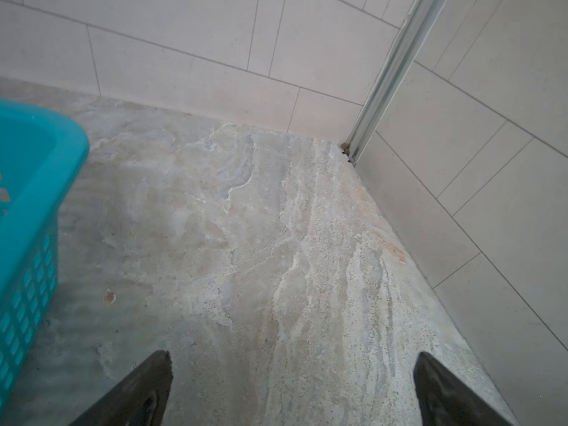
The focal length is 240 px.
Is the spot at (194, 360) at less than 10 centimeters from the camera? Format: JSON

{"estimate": false}

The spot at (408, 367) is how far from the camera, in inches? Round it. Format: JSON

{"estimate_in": 8}

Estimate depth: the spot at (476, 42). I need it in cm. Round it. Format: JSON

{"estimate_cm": 31}

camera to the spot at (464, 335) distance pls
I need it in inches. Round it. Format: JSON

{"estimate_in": 12}

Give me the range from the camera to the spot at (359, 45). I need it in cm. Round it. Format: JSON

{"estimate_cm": 43}

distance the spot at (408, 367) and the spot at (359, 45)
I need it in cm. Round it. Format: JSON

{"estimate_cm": 46}

